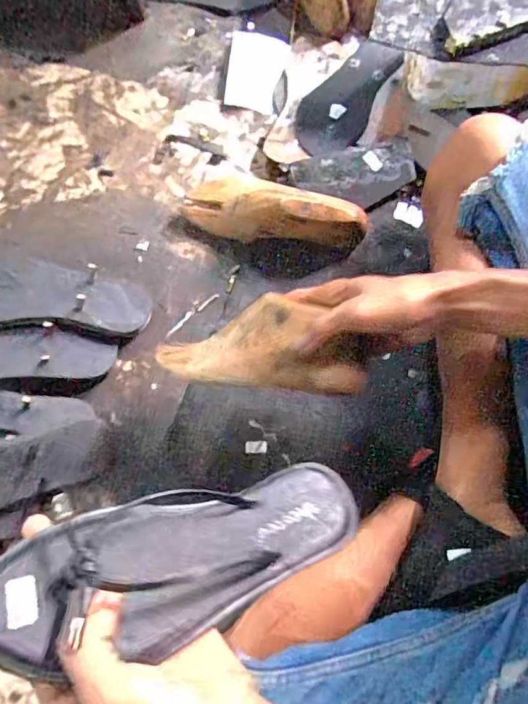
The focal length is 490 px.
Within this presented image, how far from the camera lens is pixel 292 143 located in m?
0.631

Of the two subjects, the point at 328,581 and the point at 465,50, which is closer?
the point at 328,581

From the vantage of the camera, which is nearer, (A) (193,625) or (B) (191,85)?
(A) (193,625)

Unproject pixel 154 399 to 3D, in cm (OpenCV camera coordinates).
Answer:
(-12.3, 5.6, 60.4)

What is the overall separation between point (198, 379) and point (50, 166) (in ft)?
1.398

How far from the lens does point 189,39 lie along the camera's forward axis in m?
0.745

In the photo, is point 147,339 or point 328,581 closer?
point 328,581

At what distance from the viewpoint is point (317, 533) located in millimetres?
362

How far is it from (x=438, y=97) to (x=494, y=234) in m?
0.283

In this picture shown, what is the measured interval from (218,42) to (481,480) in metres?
0.691

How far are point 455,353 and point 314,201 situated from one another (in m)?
0.235

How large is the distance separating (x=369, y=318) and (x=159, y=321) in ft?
1.005

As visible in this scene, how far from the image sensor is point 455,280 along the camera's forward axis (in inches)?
15.39

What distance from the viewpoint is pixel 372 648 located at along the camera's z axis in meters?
0.403

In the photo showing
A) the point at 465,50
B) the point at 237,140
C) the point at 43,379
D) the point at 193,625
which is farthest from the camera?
the point at 237,140

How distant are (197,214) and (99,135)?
203mm

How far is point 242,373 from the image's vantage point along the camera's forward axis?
0.457 m

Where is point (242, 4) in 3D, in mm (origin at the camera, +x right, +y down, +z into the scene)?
(-25, -507, 726)

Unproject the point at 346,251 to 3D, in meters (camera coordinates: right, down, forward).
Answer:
(0.105, -0.121, 0.589)

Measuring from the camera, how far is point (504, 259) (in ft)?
1.466

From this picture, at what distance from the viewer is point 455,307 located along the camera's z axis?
396 millimetres

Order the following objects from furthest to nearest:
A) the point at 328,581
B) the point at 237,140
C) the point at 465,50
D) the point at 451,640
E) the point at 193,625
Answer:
1. the point at 237,140
2. the point at 465,50
3. the point at 328,581
4. the point at 451,640
5. the point at 193,625

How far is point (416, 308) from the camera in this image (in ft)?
1.304
